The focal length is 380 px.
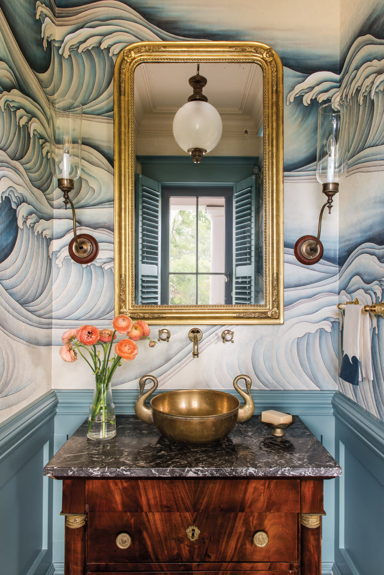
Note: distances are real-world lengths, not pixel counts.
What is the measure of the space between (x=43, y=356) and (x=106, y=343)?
33cm

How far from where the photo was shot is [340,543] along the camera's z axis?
158cm

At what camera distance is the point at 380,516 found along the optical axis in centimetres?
128

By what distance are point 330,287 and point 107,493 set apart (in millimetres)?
1183

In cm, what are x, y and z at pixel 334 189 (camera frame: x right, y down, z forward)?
(55, -38, 147)

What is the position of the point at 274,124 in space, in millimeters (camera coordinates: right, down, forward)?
(356, -703, 1641)

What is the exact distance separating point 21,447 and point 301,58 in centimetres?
191

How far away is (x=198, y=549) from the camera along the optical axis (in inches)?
44.9

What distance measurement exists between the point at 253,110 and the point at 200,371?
1.14 m

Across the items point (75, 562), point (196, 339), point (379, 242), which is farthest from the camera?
point (196, 339)

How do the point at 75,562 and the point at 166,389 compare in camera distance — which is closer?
the point at 75,562

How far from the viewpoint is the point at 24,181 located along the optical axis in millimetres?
1379

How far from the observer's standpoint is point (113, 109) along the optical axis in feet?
5.46

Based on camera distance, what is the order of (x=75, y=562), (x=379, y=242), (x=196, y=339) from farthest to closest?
(x=196, y=339)
(x=379, y=242)
(x=75, y=562)

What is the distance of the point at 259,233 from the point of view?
1.64m

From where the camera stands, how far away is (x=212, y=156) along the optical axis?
1.61 metres

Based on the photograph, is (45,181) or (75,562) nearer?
(75,562)

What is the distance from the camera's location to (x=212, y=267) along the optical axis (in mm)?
1616

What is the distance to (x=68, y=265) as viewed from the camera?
5.44 ft

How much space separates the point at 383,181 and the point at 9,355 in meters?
1.40

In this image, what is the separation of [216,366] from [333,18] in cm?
159

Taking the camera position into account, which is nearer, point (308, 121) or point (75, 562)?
point (75, 562)

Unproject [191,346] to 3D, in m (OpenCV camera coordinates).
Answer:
(0.00, 0.26, 1.65)
